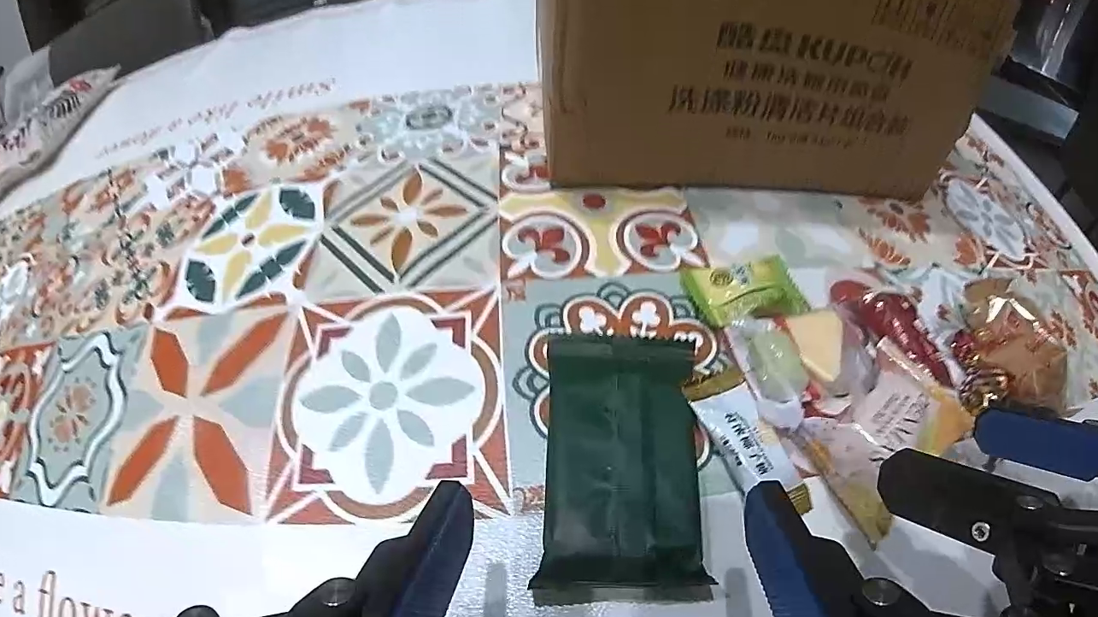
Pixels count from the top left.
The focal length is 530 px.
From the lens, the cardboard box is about 18.2 cm away.
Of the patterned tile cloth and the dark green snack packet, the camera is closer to the dark green snack packet.
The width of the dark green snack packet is 4.6 cm.
